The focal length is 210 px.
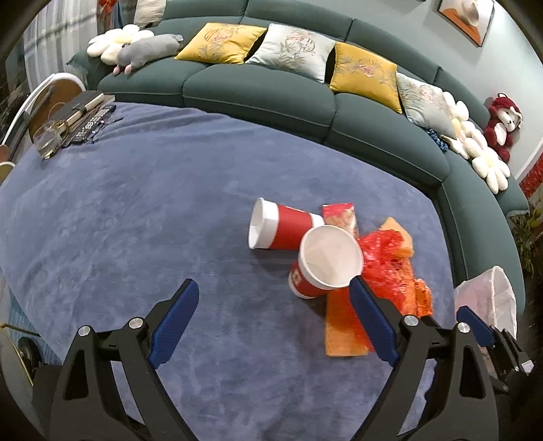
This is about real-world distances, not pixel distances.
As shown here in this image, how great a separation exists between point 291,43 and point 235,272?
46.71 inches

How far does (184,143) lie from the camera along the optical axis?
1.246 ft

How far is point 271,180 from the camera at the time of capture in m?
0.365

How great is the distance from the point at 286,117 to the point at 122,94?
905mm

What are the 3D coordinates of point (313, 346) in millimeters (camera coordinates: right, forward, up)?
(51, 221, -156)

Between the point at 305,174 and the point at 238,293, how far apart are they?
10.05 inches

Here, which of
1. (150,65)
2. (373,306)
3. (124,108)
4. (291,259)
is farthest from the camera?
(150,65)

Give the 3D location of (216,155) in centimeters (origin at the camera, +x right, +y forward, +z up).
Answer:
(-10.6, 37.6, 12.4)

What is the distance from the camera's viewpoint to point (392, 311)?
0.077 metres

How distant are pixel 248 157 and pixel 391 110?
3.186 ft

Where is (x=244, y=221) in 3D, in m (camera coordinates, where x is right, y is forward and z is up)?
(-0.040, 0.306, -0.002)

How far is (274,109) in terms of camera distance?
2.618 feet

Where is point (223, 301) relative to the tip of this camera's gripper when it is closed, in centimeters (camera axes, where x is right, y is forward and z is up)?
(-5.9, 10.4, -6.4)

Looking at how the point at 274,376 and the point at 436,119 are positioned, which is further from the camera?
the point at 436,119

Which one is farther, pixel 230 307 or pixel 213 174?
pixel 213 174

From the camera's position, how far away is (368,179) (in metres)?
0.431

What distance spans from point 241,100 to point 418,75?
1.280 metres

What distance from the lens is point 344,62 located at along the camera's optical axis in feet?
2.882

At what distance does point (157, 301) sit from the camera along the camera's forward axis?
0.704 feet

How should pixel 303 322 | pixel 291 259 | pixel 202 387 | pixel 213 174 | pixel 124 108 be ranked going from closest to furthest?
pixel 202 387 < pixel 303 322 < pixel 291 259 < pixel 213 174 < pixel 124 108

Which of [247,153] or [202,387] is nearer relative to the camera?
[202,387]

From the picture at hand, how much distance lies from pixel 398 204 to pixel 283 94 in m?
0.669

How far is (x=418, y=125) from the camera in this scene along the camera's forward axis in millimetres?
874

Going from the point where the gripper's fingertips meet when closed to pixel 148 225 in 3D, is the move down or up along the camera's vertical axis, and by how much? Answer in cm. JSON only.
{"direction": "up", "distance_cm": 2.7}

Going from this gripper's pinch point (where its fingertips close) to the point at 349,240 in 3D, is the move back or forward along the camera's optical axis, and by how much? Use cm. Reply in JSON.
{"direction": "forward", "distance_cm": 8.5}

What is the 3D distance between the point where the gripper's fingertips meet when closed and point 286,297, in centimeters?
13.9

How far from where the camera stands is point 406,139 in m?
0.787
